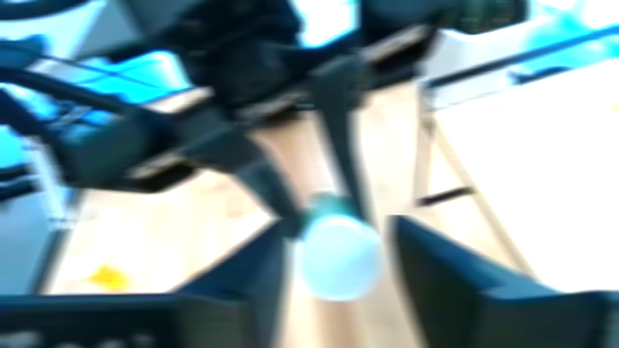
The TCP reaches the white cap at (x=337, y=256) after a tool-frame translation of 0.003 m left, 0.007 m down and 0.008 m back.
